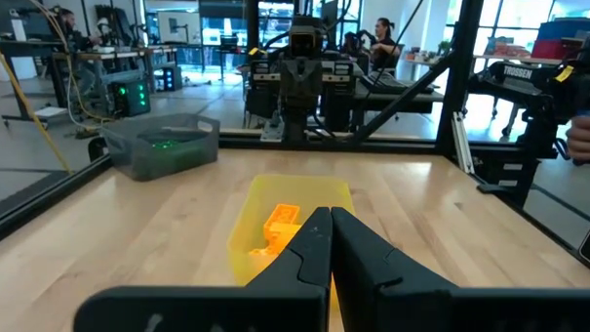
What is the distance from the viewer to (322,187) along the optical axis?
43.5 cm

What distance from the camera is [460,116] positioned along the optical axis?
0.72m

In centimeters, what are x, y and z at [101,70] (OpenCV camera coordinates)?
(-249.1, -122.6, 409.5)

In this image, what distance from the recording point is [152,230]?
415 mm

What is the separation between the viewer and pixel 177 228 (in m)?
0.42

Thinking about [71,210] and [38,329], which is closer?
[38,329]

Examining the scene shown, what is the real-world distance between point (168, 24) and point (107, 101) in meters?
1.33

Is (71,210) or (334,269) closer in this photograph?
(334,269)

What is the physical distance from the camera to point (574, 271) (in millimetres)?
358

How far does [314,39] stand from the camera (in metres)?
0.55

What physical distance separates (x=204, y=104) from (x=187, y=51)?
1136 mm

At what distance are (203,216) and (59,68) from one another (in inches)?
183.69

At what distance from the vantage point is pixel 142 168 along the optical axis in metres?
0.55

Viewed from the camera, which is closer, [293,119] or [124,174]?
[124,174]

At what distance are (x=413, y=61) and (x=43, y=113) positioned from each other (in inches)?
179.86

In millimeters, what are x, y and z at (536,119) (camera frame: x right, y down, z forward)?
(588, -112, 753)

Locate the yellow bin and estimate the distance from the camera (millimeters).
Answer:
(258, 217), 438 millimeters

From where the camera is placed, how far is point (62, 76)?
4025 mm
